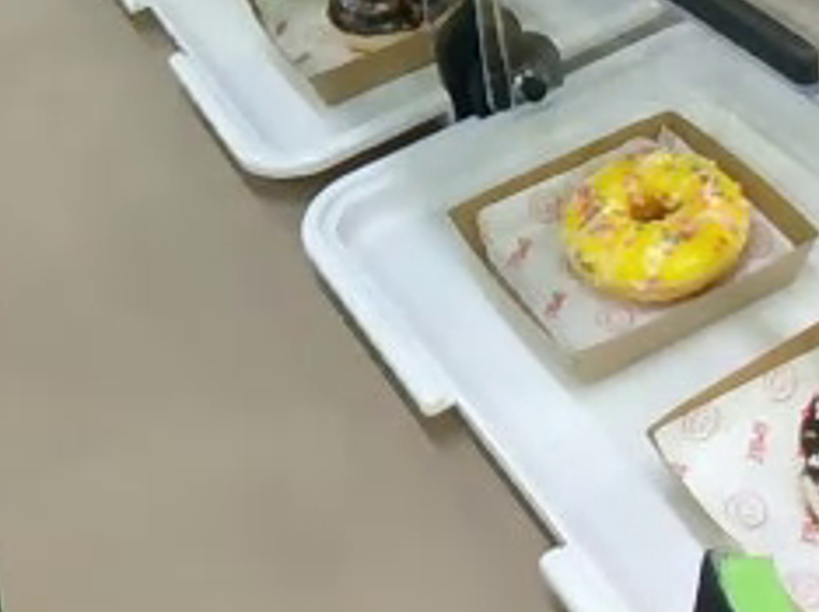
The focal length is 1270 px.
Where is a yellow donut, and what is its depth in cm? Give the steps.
Location: (656, 229)
Opposite edges: (561, 229), (750, 229)
Size in pixels = 750 - 561 = 189 px
Real size ≈ 9.6 cm
Distance from the camera = focal length × real size / size in pixels = 1270 × 9.6 / 189 = 64.5 cm
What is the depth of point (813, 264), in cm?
59.0
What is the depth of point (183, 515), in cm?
59.1
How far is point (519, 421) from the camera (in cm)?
57.3
